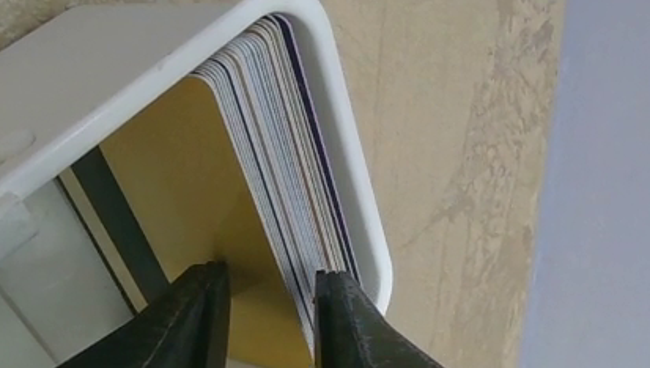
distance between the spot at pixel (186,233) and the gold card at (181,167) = 1.9 cm
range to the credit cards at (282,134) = 12.8 cm
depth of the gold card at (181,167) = 13.2 cm
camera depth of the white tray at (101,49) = 11.7 cm
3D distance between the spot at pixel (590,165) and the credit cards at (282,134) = 31.0 cm
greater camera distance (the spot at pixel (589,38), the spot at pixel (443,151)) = the spot at pixel (589,38)
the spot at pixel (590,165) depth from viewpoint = 39.3 cm
